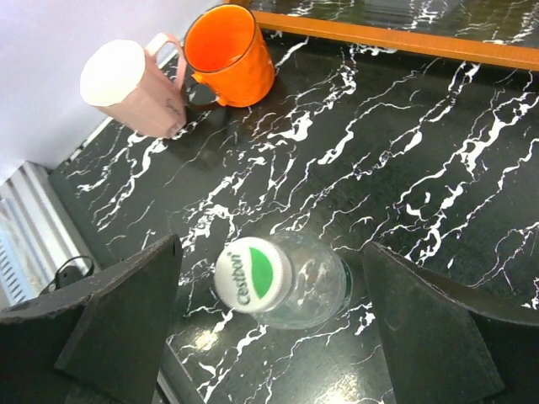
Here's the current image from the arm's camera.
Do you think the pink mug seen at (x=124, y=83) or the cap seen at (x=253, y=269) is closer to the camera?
That's the cap.
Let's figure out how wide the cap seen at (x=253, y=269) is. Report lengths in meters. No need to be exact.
I'd say 0.03 m.
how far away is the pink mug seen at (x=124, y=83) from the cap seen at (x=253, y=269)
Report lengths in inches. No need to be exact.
I get 12 in.
